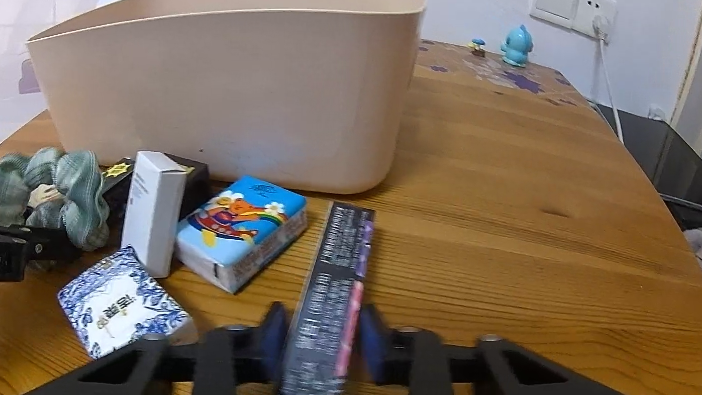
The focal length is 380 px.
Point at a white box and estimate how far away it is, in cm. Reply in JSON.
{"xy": [153, 205], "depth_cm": 16.8}
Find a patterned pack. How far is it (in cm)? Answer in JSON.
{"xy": [123, 309], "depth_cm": 14.6}
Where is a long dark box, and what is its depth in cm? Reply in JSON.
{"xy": [332, 296], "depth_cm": 15.7}
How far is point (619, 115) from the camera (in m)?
0.498
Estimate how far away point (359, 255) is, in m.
0.176
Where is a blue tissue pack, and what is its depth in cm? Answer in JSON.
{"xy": [242, 231], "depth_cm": 18.5}
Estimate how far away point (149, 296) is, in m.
0.154
